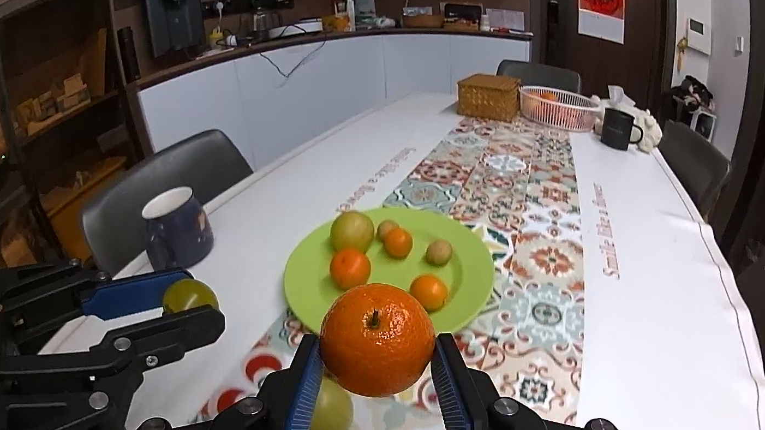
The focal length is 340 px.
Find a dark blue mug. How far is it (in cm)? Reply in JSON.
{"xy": [179, 230], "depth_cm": 36.1}
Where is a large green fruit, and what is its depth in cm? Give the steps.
Location: (352, 230)
Edge pixels: (330, 229), (374, 232)
Apparent size = sqrt((374 - 330)^2 + (232 - 229)^2) = 44 px
Real size ≈ 4.9 cm
Depth = focal length * real size / apparent size = 340 * 4.9 / 44 = 37.9 cm
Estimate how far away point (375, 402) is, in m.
0.244
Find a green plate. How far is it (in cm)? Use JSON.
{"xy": [310, 289], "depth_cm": 33.2}
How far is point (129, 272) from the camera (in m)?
0.394
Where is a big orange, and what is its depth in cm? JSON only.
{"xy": [376, 333], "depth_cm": 10.1}
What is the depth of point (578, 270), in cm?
34.2
